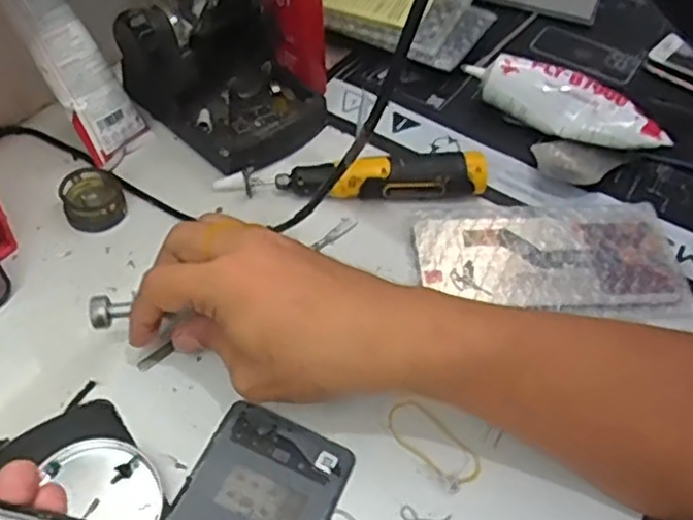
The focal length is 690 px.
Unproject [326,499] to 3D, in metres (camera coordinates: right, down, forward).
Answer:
(-0.010, 0.120, 0.350)

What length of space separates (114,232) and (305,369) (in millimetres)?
197

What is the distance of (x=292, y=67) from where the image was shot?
0.533 meters

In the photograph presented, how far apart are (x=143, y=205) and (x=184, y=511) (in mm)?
211

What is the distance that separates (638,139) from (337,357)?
31.7cm

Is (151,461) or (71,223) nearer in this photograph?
(151,461)

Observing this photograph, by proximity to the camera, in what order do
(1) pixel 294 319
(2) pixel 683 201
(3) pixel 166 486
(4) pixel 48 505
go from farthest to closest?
(2) pixel 683 201
(3) pixel 166 486
(1) pixel 294 319
(4) pixel 48 505

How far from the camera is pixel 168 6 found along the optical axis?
45.0 centimetres

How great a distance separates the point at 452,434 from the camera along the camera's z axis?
1.227 ft

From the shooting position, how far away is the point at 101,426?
36.5 centimetres

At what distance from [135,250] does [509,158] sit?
0.905ft

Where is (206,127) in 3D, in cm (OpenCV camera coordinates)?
(-10.3, -9.7, 50.6)

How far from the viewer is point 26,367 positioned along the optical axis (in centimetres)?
38.5

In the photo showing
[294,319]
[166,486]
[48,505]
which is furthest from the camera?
[166,486]

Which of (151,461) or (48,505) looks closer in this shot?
(48,505)

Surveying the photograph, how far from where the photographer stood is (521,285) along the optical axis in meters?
0.435

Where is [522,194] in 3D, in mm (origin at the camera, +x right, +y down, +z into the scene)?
(127, -47, 498)

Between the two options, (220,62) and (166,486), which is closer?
(166,486)

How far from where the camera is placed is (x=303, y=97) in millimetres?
533

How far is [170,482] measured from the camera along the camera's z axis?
1.152ft

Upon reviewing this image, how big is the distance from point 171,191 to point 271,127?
0.278 feet

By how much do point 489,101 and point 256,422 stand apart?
31.6cm

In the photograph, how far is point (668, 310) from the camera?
1.426ft
